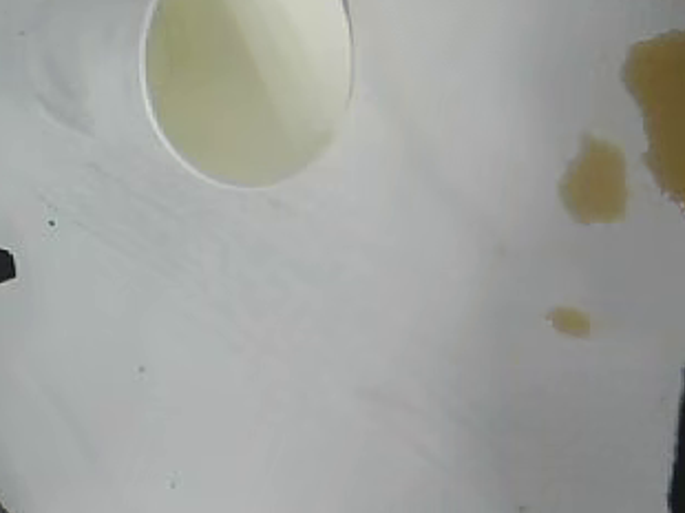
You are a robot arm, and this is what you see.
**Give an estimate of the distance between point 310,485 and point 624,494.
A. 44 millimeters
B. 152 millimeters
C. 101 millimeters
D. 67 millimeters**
C.

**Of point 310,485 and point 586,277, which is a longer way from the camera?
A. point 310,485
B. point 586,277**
A.

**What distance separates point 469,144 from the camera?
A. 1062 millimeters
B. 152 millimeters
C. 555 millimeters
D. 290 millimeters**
D.

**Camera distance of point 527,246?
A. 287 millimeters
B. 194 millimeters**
A.

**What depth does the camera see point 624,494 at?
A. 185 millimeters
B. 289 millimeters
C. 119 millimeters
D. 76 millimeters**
B.

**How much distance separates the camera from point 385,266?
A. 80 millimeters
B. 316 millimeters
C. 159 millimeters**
B.

